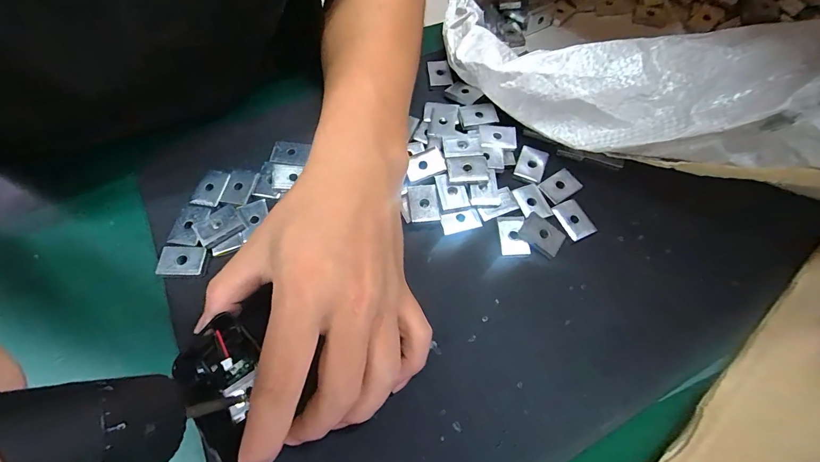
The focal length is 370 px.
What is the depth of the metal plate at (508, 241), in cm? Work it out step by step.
Opposite edges: (513, 216), (513, 256)
Actual size ≈ 2.7 cm
Size in pixels = 256 − 216 = 40 px
Distance from the camera = focal length × actual size / size in pixels = 370 × 2.7 / 40 = 25.0 cm
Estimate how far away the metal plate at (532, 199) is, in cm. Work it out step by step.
Opposite edges: (525, 185), (543, 217)
Actual size ≈ 2.6 cm
Size in pixels = √((543 − 525)² + (217 − 185)²) = 37 px
Distance from the camera = focal length × actual size / size in pixels = 370 × 2.6 / 37 = 26.0 cm
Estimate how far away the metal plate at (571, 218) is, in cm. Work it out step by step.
Opposite edges: (561, 202), (585, 237)
Actual size ≈ 2.9 cm
Size in pixels = √((585 − 561)² + (237 − 202)²) = 42 px
Distance from the camera = focal length × actual size / size in pixels = 370 × 2.9 / 42 = 25.5 cm
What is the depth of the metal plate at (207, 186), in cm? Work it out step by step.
Opposite edges: (217, 170), (202, 206)
Actual size ≈ 2.7 cm
Size in pixels = √((217 − 202)² + (206 − 170)²) = 39 px
Distance from the camera = focal length × actual size / size in pixels = 370 × 2.7 / 39 = 25.6 cm
